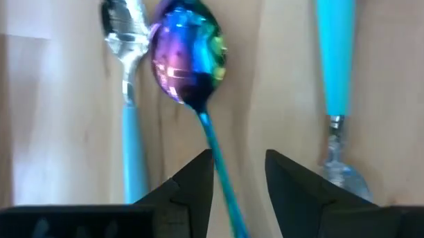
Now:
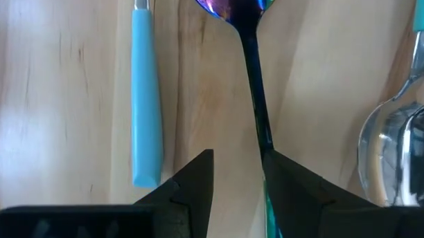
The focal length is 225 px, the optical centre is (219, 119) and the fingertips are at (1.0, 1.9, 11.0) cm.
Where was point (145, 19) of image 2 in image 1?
[132, 112]
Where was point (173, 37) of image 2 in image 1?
[154, 122]
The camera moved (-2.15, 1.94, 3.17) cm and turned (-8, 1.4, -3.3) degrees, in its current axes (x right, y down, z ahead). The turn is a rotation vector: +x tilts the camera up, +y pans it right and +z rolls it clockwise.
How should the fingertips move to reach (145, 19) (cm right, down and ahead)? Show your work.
Match in image 1: (132, 112)
Lens distortion: small
With the camera's turn undone = (132, 112) rotated by (8, -1.4, 3.3) degrees = (126, 75)
Shift in y = 75 - 19 = 56 px
Pixels from centre = 75 - 119 = -44 px
Depth = (focal length * move down - pixels from centre * move ahead) / shift = (225 * 1.94 - (-44) * 3.17) / 56 = (436.5 - (-139.48)) / 56 = 575.98 / 56 = 10.3 cm
Right of the camera = (x - centre x) * depth / focal length = (145 - 219) * 10.3 / 225 = -3.4 cm
Down from the camera = (y - centre y) * depth / focal length = (19 - 119) * 10.3 / 225 = -4.6 cm
From the fingertips = (right, down, depth) - fingertips = (-3.4, -4.6, 10.3) - (1.0, 1.9, 11.0) = (-4.4, -6.5, -0.7) cm
Would the fingertips close on that exact spot? no
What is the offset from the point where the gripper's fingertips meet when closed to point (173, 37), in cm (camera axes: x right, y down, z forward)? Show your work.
Match in image 1: (154, 122)
Lens distortion: small
With the camera's turn undone = (154, 122) rotated by (8, -1.4, 3.3) degrees = (148, 86)
Shift in y = 86 - 37 = 49 px
Pixels from centre = 86 - 119 = -33 px
Depth = (focal length * move down - pixels from centre * move ahead) / shift = (225 * 1.94 - (-33) * 3.17) / 49 = (436.5 - (-104.61)) / 49 = 541.11 / 49 = 11.0 cm
Right of the camera = (x - centre x) * depth / focal length = (173 - 219) * 11.0 / 225 = -2.2 cm
Down from the camera = (y - centre y) * depth / focal length = (37 - 119) * 11.0 / 225 = -4.0 cm
From the fingertips = (right, down, depth) - fingertips = (-2.2, -4.0, 11.0) - (1.0, 1.9, 11.0) = (-3.2, -5.9, 0.0) cm
Would the fingertips close on that exact spot? no
